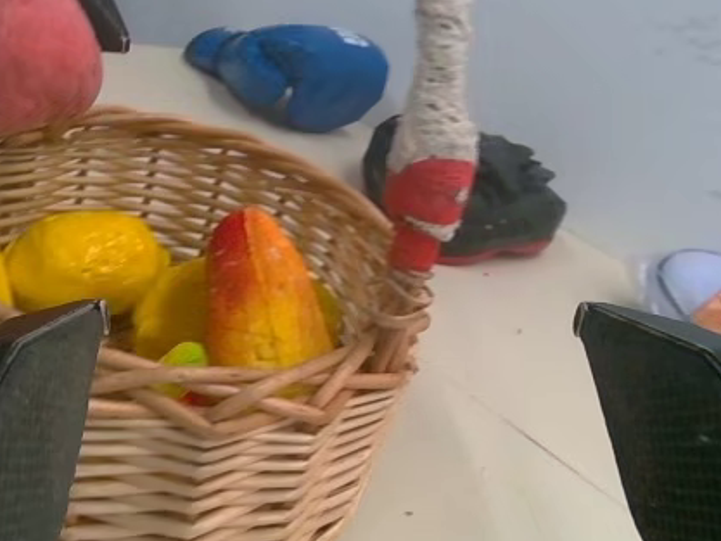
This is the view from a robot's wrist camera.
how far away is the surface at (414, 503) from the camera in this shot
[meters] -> 0.298 meters
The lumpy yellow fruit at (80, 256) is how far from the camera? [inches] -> 11.3 inches
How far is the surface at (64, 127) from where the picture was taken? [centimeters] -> 28.7 centimeters
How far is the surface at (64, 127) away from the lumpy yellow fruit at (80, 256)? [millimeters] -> 57 millimeters
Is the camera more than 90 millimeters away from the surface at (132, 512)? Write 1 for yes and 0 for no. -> 1
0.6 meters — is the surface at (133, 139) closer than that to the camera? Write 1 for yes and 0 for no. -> 1
